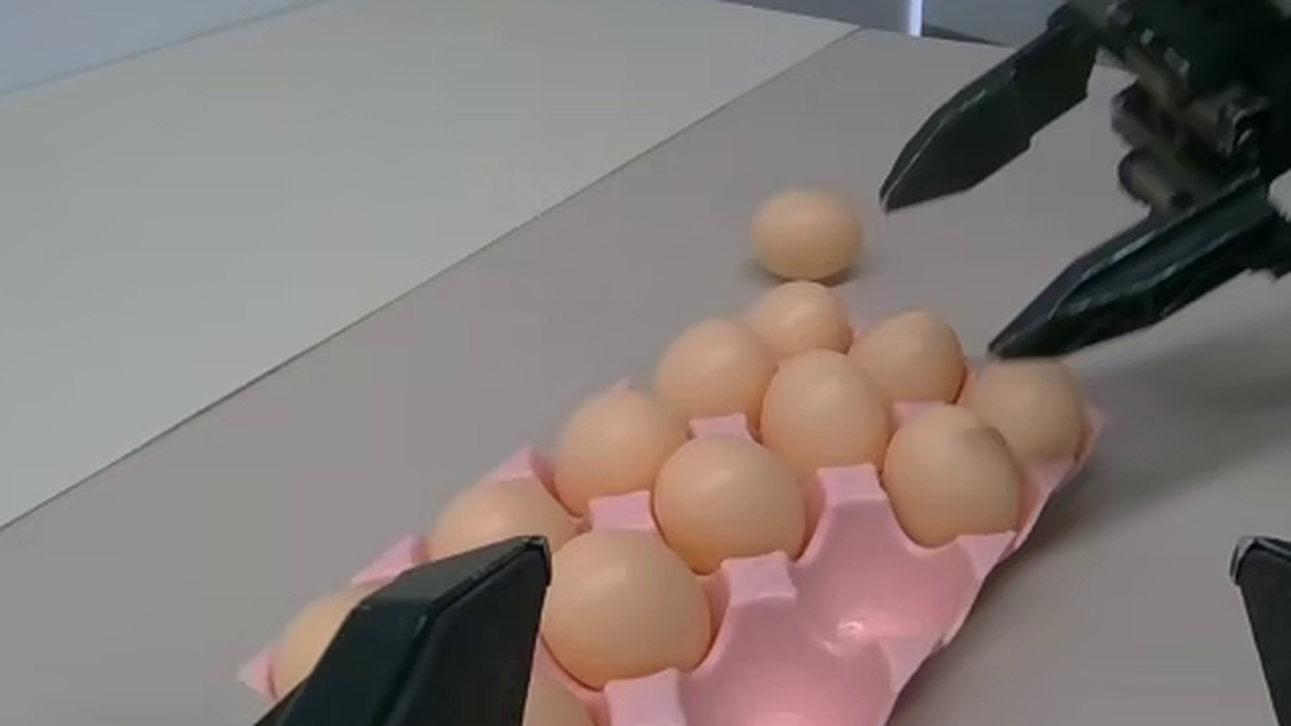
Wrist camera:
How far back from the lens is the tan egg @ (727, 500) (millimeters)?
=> 266 mm
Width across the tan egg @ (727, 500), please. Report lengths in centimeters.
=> 3.9 cm
